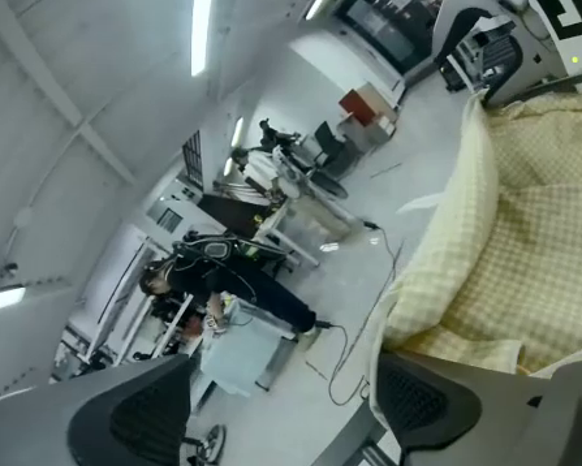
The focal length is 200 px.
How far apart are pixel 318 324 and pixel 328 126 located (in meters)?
3.376

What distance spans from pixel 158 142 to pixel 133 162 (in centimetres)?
52.4

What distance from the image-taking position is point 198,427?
1.793m

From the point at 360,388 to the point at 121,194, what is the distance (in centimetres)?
364.0

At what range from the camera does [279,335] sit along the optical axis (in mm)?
1521

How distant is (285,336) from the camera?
5.004 feet

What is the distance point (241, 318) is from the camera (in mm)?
1421

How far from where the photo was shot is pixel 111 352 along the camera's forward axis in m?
2.076

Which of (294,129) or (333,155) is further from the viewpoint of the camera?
(294,129)

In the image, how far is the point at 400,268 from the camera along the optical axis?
1.287 meters

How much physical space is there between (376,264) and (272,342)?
1.089 m

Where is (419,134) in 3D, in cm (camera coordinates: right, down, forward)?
(173.2, -137.4, 231.5)

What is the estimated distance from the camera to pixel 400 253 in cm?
138.6

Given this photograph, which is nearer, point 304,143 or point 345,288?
point 345,288

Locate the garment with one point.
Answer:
(554, 228)

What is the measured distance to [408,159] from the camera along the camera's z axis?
7.202 feet

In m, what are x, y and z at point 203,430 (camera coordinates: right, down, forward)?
(-1.138, 2.524, 1.667)

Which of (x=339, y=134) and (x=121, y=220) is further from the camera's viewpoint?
(x=339, y=134)
